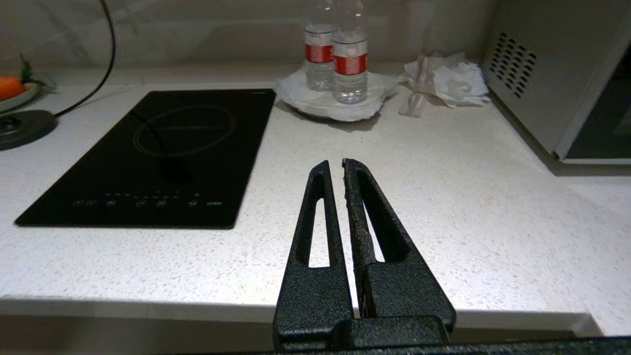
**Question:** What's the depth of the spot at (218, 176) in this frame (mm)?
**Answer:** ~495 millimetres.

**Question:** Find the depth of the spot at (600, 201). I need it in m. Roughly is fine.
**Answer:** ~0.43 metres.

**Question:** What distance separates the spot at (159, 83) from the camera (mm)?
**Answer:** ~792 millimetres.

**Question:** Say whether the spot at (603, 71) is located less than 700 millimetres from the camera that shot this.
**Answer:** Yep.

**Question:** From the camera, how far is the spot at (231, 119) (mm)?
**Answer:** ~634 millimetres.

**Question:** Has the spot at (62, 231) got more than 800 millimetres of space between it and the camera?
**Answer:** Nope.

